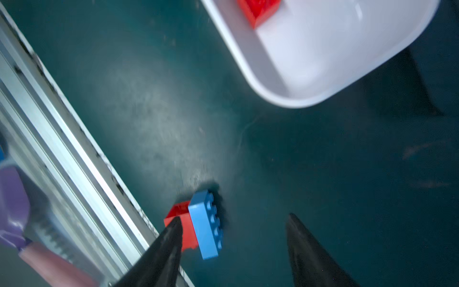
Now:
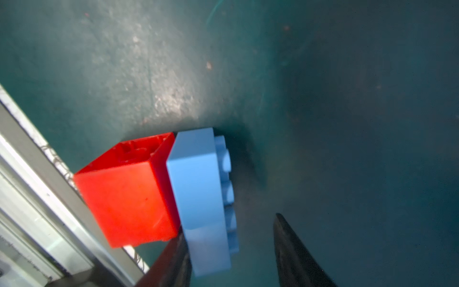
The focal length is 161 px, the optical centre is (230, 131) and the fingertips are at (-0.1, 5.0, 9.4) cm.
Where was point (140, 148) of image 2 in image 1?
[183, 207]
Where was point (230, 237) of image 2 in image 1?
[218, 238]
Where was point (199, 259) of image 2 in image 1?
[204, 251]
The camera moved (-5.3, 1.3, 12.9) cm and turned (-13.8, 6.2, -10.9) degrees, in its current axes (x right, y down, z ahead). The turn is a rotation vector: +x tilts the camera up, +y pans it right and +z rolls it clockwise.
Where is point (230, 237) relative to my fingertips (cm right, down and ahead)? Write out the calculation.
Same point in image 1: (218, 238)
Lens distortion: small, but non-square pixels can throw off triangulation
Depth by eye ≈ 7.8 cm
Right of the camera ≈ 0.0 cm
Down from the camera ≈ 4.8 cm
From the fingertips = (right, down, depth) − fingertips = (0.0, 4.8, 7.8) − (-0.1, 5.0, 9.4) = (0.1, -0.2, -1.6) cm
If I closed now, would that point be between the fingertips? maybe
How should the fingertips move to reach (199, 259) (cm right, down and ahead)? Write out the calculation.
Same point in image 1: (204, 251)
Lens distortion: small, but non-square pixels can throw off triangulation
Depth by eye ≈ 7.5 cm
Right of the camera ≈ -1.5 cm
Down from the camera ≈ 5.6 cm
From the fingertips = (right, down, depth) − fingertips = (-1.5, 5.6, 7.5) − (-0.1, 5.0, 9.4) = (-1.4, 0.6, -1.9) cm
If I closed now, would that point be between the fingertips? yes
